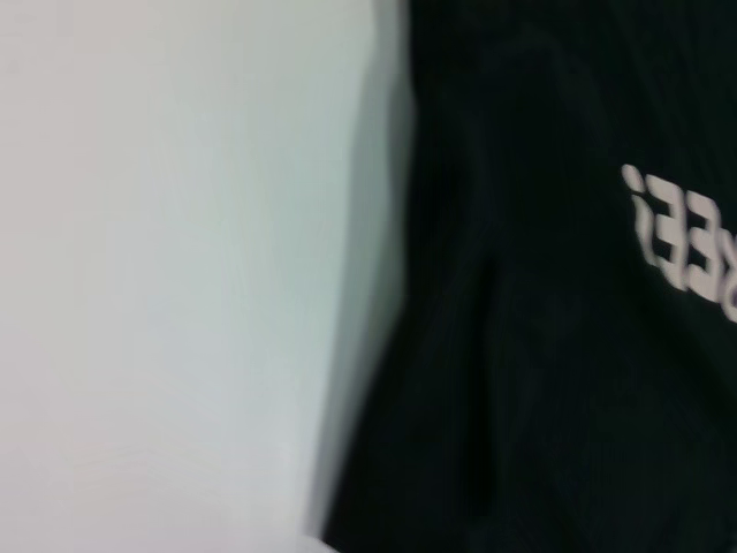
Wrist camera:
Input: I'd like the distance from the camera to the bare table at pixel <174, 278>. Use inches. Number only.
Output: 7.0
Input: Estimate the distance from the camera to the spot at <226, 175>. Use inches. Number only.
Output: 7.4
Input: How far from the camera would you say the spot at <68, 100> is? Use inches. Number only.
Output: 6.4
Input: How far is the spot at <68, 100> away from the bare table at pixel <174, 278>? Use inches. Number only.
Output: 1.9
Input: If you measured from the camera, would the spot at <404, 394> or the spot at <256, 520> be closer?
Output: spot at <256, 520>
